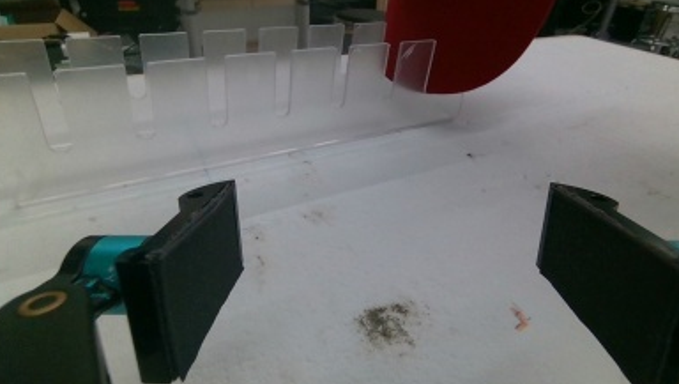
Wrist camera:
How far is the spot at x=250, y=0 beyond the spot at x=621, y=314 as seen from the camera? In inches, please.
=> 90.4 inches.
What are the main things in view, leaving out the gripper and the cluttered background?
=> Clear slotted rack, red object, dark crumbs, white surface
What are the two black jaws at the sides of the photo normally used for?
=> Gripping and picking up objects
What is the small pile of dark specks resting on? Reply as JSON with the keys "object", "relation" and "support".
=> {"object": "dark specks", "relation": "on", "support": "white surface"}
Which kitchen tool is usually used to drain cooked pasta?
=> A colander
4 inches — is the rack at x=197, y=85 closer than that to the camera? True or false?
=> False.
